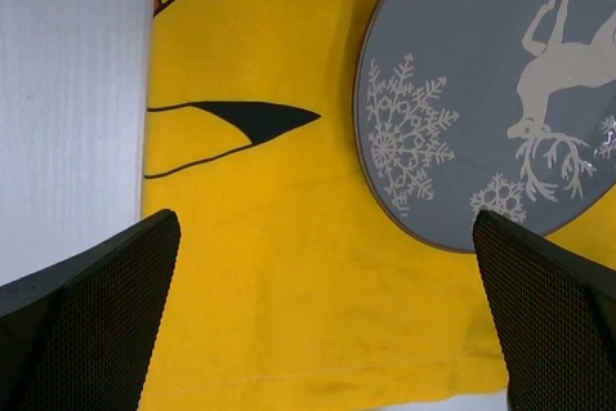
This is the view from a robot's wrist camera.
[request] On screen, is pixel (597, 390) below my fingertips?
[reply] yes
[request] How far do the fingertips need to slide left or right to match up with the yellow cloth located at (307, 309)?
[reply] left: 1.4 centimeters
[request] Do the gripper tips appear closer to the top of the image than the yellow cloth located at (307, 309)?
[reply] yes
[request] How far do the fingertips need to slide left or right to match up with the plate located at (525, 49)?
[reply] right: 10.7 centimeters
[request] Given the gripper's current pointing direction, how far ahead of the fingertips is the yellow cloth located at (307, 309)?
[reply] approx. 4.5 centimeters
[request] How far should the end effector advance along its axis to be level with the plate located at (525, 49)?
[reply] approx. 13.9 centimeters
